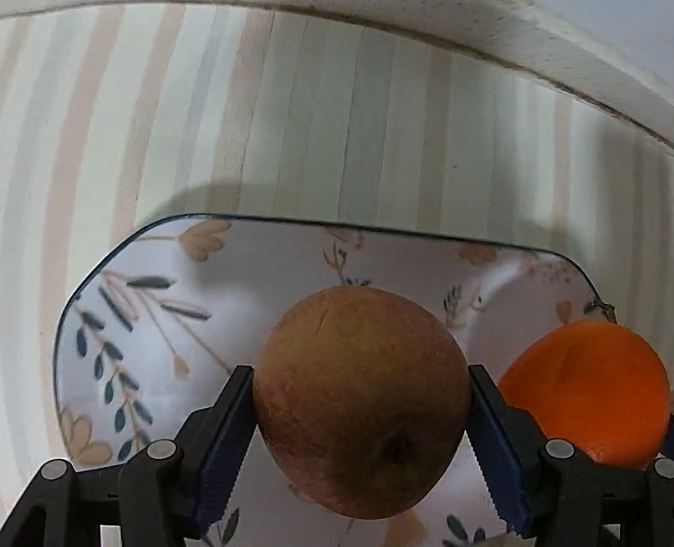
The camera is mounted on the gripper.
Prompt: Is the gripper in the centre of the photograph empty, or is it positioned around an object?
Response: The gripper is positioned around an object, with a jaw on either side of it.

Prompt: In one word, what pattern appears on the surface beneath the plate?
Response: Striped

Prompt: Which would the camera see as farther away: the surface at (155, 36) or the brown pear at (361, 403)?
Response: The surface at (155, 36)

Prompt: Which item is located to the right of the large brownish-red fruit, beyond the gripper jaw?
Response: A bright orange fruit is located to the right of the large brownish-red fruit.

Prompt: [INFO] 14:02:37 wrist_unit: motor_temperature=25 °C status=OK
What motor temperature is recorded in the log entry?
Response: The recorded motor temperature is 25 °C.

